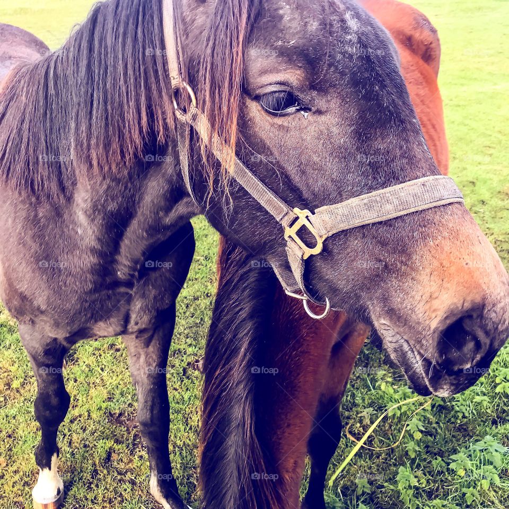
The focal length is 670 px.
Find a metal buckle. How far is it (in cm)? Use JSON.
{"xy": [310, 227], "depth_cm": 69.1}
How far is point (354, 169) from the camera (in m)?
0.66
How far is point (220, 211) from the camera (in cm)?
74.5
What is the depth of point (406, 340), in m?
0.68
